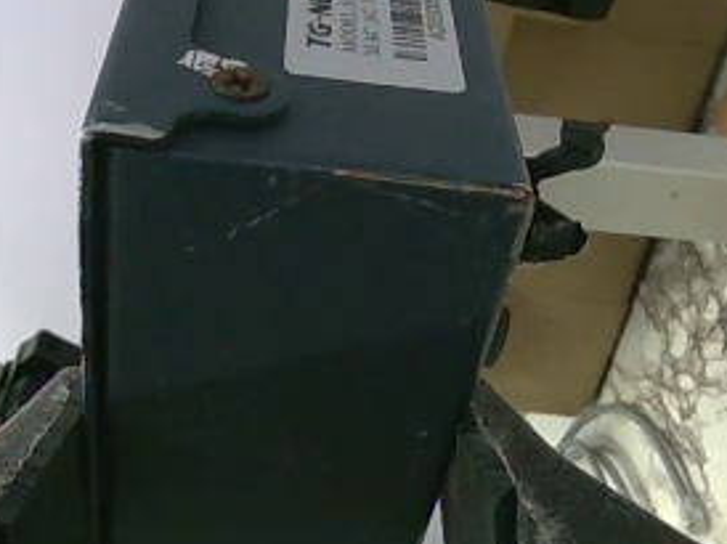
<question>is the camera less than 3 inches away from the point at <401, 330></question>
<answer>nope</answer>
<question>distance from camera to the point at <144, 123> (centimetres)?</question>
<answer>approximately 9.7 centimetres</answer>
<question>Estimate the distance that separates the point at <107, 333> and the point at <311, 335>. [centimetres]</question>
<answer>approximately 2.2 centimetres</answer>
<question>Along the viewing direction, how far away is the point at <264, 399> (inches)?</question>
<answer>approximately 4.6 inches</answer>
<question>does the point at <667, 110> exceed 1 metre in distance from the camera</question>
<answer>nope</answer>
